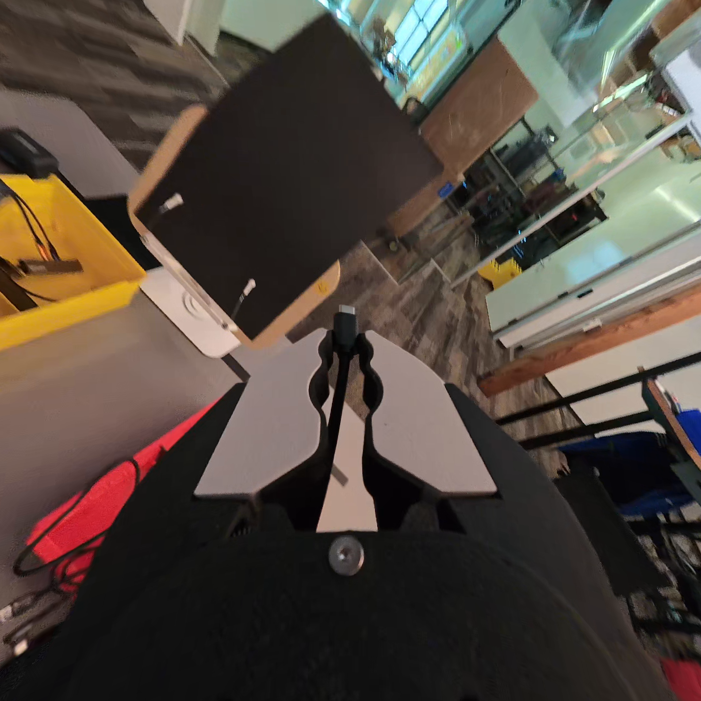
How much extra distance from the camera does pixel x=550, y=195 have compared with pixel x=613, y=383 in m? 3.25 metres
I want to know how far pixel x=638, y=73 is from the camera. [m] 3.71 metres
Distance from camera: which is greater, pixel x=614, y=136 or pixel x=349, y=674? pixel x=614, y=136
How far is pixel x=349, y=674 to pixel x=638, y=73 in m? 6.26 metres
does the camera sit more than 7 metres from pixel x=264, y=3 nope
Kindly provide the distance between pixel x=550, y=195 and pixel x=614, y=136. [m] 0.95 metres
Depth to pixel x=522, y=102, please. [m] 2.21 metres
